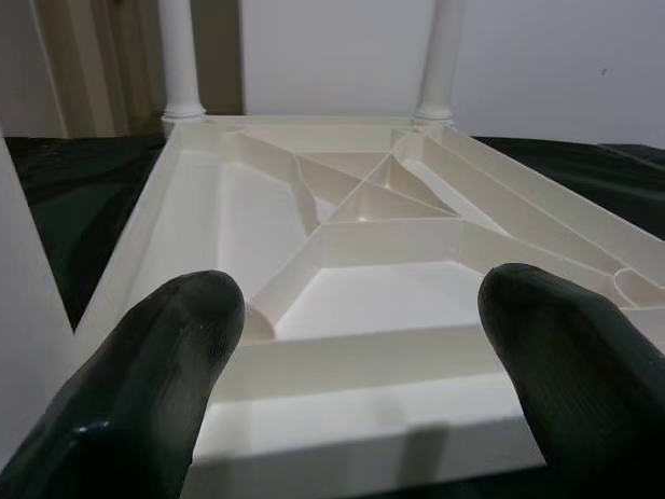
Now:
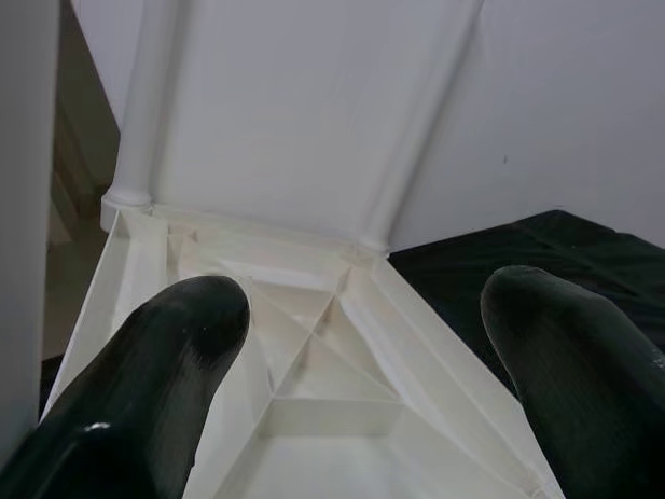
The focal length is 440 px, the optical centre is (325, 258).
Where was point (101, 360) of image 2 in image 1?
on the gripper
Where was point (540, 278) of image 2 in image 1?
on the gripper
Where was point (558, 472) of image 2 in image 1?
on the gripper
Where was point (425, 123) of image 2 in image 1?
out of view
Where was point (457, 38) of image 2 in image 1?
out of view
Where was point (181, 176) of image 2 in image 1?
out of view
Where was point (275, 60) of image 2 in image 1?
out of view
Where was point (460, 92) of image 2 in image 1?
out of view
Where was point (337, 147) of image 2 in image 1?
out of view
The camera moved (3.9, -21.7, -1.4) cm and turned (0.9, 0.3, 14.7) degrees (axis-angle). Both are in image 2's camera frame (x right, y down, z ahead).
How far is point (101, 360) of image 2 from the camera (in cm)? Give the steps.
Same point in image 1: it moves with the camera, so can't triangulate
Depth by eye ≈ 6.4 cm
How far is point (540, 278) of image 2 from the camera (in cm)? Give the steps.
Same point in image 1: it moves with the camera, so can't triangulate
Depth by eye ≈ 8.6 cm
